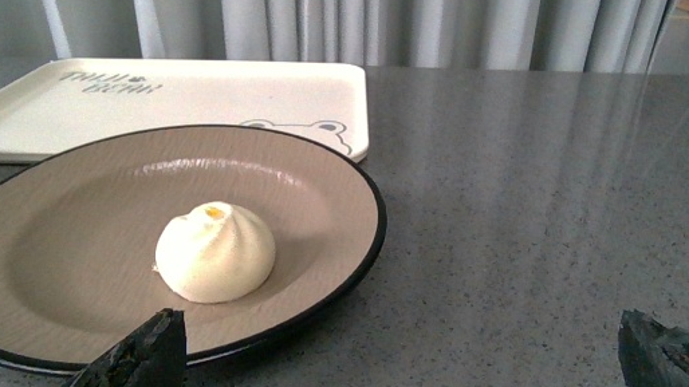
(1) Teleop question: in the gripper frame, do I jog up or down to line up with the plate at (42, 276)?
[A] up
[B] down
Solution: [B] down
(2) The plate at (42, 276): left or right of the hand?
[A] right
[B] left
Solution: [B] left
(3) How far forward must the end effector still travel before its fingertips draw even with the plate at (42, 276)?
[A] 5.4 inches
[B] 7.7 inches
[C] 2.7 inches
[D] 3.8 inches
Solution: [A] 5.4 inches
